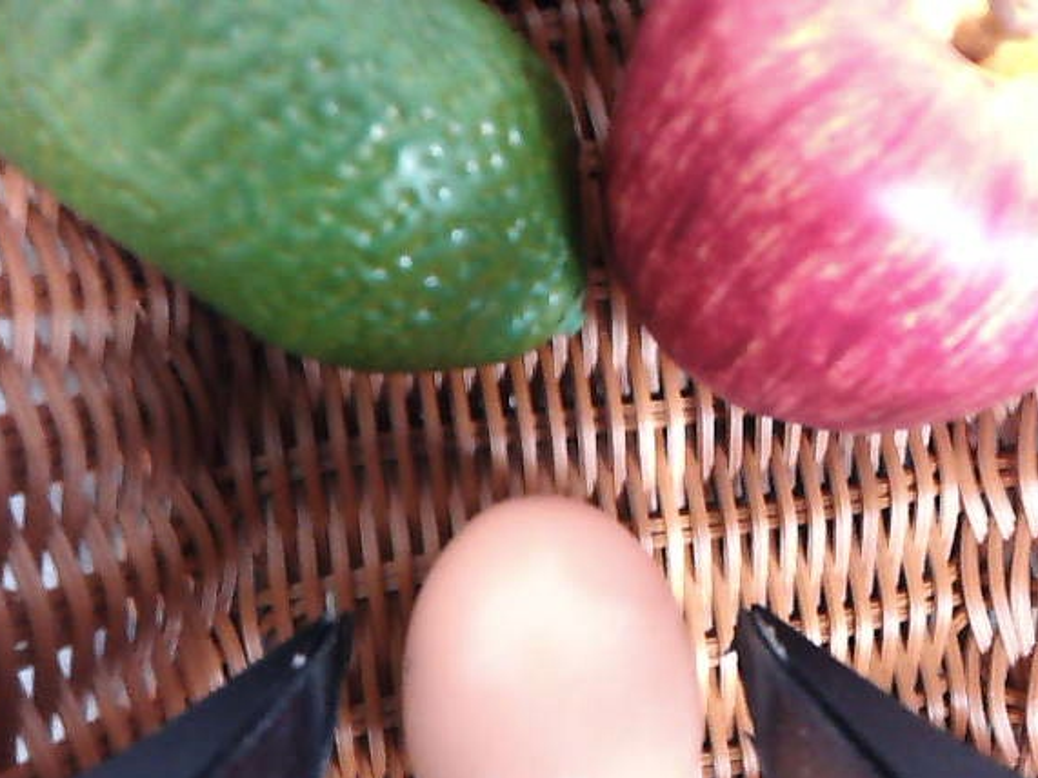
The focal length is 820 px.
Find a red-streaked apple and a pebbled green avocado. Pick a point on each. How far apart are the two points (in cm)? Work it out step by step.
Red-streaked apple: at (857, 202), depth ~ 7.4 cm
Pebbled green avocado: at (295, 173), depth ~ 8.4 cm
Difference in the image plane ~ 5.4 cm
Depth difference = 8.4 - 7.4 = 1.0 cm
Straight-line distance = sqrt(difference in the image plane**2 + depth difference**2) = sqrt(5.4**2 + 1.0**2) = 5.5 cm
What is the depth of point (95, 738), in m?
0.110
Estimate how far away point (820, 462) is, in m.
0.147
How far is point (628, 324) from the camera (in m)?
0.141
